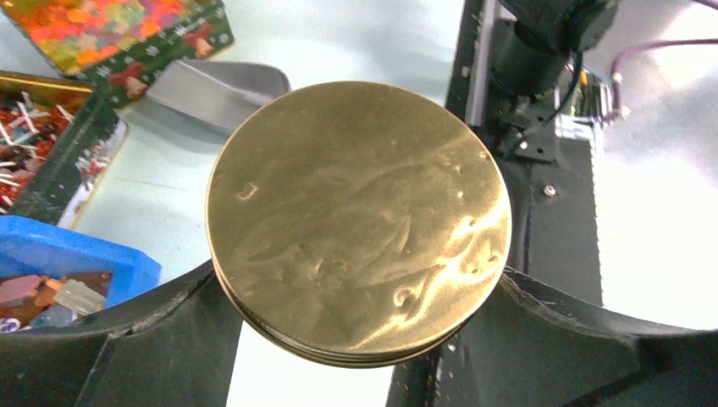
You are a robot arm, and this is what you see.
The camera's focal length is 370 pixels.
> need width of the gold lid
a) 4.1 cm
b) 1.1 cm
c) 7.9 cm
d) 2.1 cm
c) 7.9 cm
